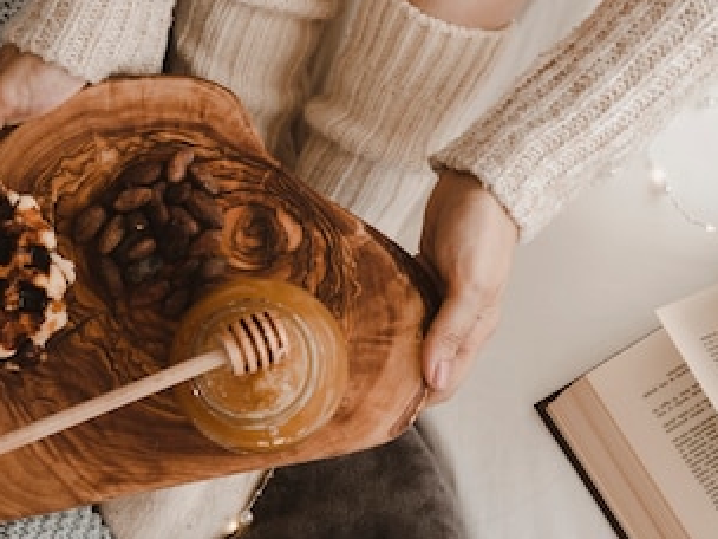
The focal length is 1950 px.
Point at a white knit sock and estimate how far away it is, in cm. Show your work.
Location: (390, 105)
Edge pixels: (346, 206), (428, 15)
Span in the image = √((428 − 346)² + (206 − 15)²) = 208 px
True span ≈ 11.6 cm
Distance = focal length × true span / span in the image = 1950 × 11.6 / 208 = 108.8 cm
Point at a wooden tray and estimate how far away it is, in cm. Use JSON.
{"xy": [107, 325], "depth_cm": 94.8}
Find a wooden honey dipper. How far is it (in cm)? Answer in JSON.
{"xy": [230, 353], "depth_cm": 87.2}
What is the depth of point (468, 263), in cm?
96.7
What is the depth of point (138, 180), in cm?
94.2
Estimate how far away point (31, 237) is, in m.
0.913
